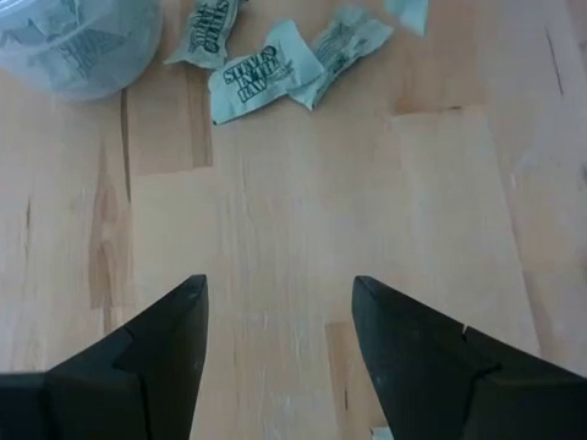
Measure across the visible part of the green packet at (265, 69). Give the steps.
Physical size ≈ 5.4 cm
Opposite edges: (210, 105), (306, 44)
Size in the image = √((306 − 210)² + (105 − 44)²) = 114 px
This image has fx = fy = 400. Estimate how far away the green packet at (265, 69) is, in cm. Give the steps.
Distance from the camera = focal length × physical size ÷ size in the image = 400 × 5.4 ÷ 114 = 18.9 cm
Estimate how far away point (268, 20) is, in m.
0.207
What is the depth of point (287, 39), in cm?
18.5
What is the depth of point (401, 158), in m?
0.186
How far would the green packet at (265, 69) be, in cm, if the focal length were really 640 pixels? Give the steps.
Distance from the camera = focal length × physical size ÷ size in the image = 640 × 5.4 ÷ 114 = 30.3 cm
